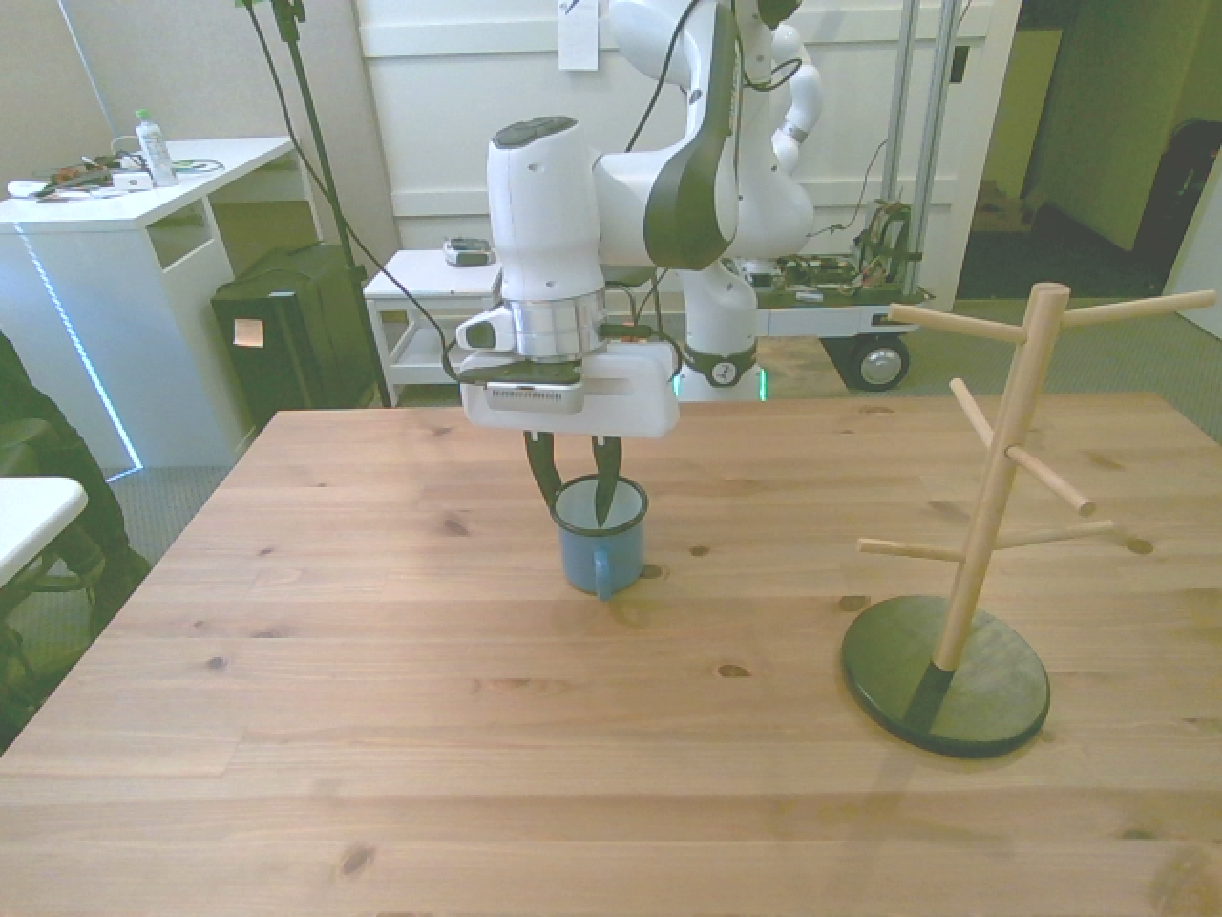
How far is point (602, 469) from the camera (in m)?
0.682
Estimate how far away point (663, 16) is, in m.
0.674
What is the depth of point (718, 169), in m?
0.603
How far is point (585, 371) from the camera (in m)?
0.638
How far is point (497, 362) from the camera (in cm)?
65.6
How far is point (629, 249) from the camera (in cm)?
63.8
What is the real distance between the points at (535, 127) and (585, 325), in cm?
15.3
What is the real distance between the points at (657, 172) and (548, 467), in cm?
27.8
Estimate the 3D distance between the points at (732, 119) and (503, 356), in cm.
28.1
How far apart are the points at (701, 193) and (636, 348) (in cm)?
13.1
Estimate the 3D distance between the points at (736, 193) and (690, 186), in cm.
5.4
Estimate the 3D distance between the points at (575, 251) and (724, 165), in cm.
14.5
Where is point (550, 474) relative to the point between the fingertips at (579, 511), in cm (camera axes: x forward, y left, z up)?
-1.0, 2.7, 3.5
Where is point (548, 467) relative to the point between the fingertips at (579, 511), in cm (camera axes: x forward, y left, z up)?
-1.5, 2.8, 4.3
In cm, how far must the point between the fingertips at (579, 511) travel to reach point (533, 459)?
6.9
